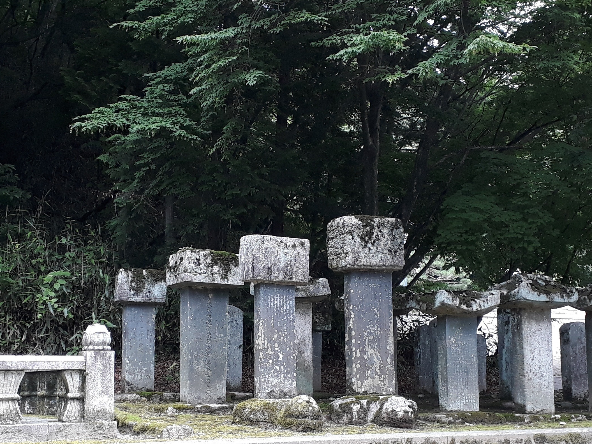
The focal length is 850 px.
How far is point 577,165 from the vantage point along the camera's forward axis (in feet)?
36.1

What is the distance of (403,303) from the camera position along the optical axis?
1010 cm

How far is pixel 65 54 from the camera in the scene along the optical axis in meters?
17.2

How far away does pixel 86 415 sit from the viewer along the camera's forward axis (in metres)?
6.72

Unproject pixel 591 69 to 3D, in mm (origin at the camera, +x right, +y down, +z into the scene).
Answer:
(4117, -2115, 12136)

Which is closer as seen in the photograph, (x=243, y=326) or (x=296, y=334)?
(x=296, y=334)

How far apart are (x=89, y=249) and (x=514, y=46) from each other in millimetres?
7841

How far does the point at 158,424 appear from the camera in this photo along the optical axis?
7019mm

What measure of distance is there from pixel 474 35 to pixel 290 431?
527 cm

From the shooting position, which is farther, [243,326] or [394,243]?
[243,326]

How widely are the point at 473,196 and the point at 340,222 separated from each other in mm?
3862

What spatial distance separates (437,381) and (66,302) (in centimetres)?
601

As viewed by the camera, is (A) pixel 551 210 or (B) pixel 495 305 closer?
(B) pixel 495 305

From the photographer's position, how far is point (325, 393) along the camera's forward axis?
40.4 ft

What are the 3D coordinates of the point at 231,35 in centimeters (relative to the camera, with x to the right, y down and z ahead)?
(-83, -236, 1088)

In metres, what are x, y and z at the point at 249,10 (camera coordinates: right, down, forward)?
(-0.66, -2.96, 12.07)

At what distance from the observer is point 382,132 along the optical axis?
14448 mm

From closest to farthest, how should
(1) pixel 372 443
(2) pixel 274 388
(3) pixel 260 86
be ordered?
(1) pixel 372 443 < (2) pixel 274 388 < (3) pixel 260 86

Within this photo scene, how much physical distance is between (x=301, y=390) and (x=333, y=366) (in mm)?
4662

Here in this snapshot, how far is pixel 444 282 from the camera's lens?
48.0 ft

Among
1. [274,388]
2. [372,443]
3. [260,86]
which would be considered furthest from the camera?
[260,86]

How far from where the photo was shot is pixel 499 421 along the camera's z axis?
8157 millimetres

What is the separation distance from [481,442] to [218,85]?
6366 millimetres
